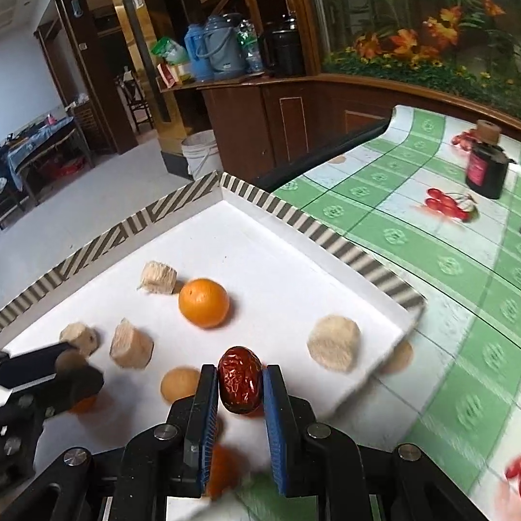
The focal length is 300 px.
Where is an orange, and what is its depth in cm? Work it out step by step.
Pixel: (204, 302)
Edges: (181, 291), (227, 314)
Size in the image = √((227 − 181)² + (314 − 291)²) = 51 px
Actual size ≈ 3.4 cm
Depth = focal length × actual size ÷ size in the image = 300 × 3.4 ÷ 51 = 20.0 cm
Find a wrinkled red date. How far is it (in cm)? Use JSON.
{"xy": [241, 384], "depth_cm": 11.6}
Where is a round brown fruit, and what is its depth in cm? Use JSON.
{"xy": [179, 382], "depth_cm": 16.1}
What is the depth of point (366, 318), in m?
0.187
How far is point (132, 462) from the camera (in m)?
0.065
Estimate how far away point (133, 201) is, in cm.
210.3
